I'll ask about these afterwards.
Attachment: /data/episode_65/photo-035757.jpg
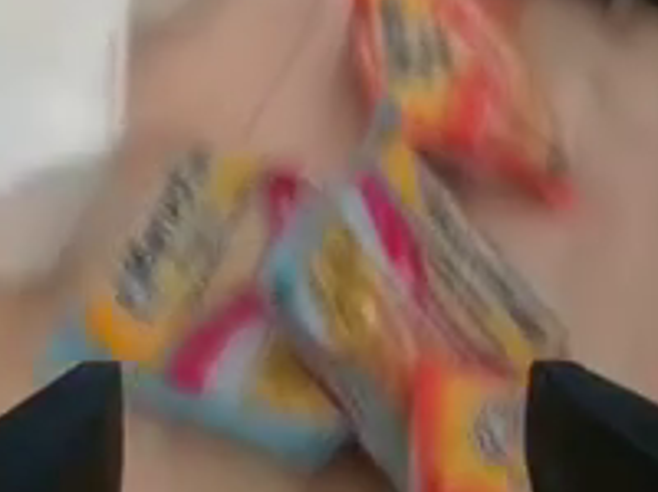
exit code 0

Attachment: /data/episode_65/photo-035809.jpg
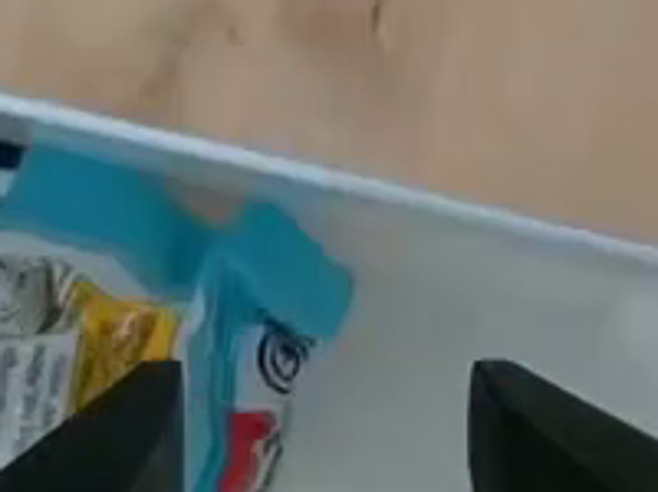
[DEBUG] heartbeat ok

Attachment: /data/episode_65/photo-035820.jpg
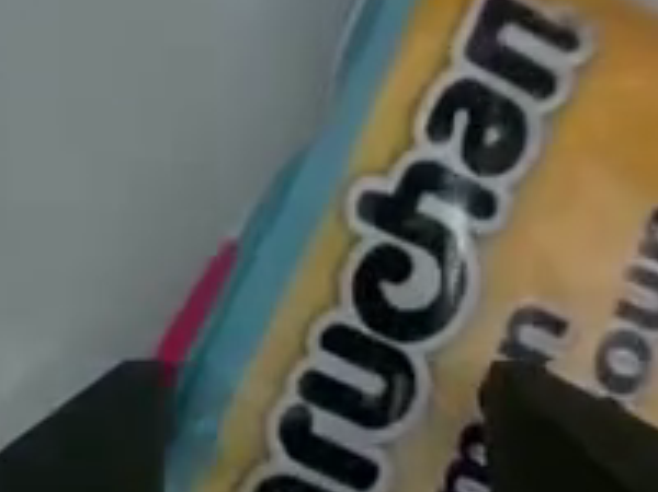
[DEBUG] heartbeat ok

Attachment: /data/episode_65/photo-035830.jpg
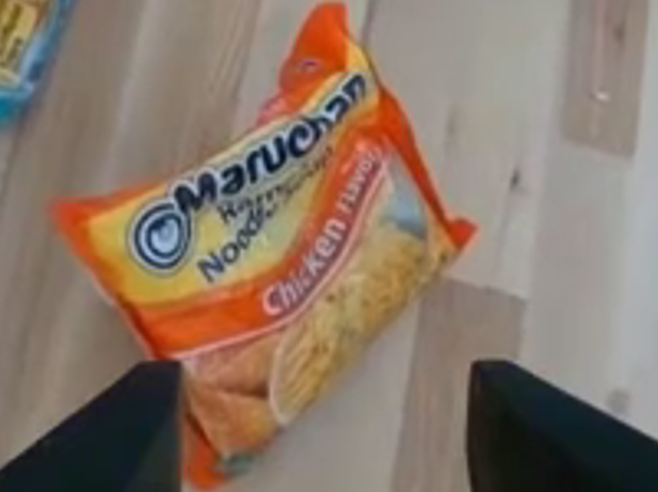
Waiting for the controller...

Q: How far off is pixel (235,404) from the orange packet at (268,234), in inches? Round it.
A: 2 inches.
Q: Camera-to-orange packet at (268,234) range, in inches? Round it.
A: 13 inches.
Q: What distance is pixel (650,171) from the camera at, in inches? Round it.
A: 19 inches.
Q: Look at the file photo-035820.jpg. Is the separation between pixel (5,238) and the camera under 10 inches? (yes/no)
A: Yes.
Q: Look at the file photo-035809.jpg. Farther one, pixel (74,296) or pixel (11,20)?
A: Pixel (11,20).
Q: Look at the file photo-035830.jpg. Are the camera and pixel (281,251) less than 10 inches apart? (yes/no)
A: No.
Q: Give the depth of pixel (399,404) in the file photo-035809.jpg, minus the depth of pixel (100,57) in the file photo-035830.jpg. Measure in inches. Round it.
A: -8 inches.
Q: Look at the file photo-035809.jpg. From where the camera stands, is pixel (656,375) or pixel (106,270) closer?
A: Pixel (106,270).
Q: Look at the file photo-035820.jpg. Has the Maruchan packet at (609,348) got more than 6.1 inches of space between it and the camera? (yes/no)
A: No.
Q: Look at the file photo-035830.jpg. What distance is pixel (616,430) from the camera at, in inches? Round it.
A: 4 inches.
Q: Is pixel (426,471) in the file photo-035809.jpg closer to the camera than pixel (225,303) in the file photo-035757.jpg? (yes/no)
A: Yes.
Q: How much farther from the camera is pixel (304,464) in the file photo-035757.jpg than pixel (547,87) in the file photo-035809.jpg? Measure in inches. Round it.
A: 9 inches.
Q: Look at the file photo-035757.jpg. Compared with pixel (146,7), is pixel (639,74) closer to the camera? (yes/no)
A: No.
